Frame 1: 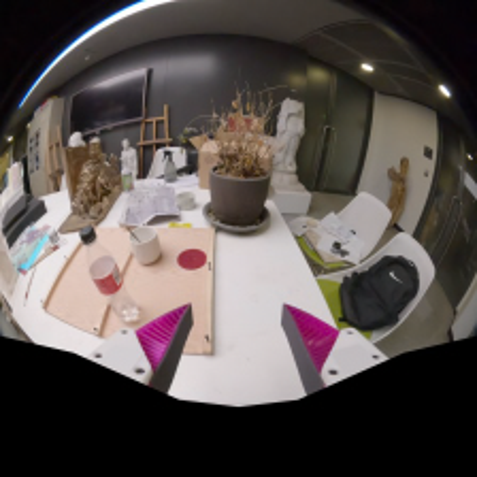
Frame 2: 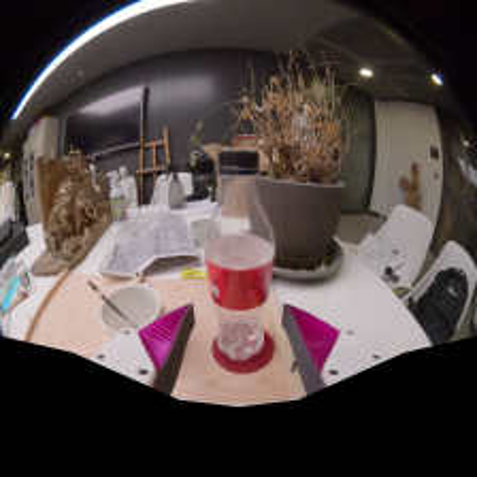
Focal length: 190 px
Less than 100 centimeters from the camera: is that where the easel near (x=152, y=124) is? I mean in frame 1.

no

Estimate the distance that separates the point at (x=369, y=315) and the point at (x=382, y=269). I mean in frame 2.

approx. 75.4 centimeters

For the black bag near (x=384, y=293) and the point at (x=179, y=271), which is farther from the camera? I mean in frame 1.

the black bag near (x=384, y=293)

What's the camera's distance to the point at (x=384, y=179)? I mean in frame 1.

approx. 316.6 centimeters

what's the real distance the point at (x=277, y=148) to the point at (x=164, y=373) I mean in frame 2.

approx. 39.5 centimeters

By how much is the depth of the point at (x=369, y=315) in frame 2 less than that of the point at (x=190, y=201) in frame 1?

52.5 centimeters

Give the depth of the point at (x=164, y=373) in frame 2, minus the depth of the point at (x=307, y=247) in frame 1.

-105.5 centimeters

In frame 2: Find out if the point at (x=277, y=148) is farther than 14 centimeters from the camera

yes

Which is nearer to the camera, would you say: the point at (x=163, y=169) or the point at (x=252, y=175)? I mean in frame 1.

the point at (x=252, y=175)

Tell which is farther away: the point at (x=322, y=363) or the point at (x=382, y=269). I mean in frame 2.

the point at (x=382, y=269)

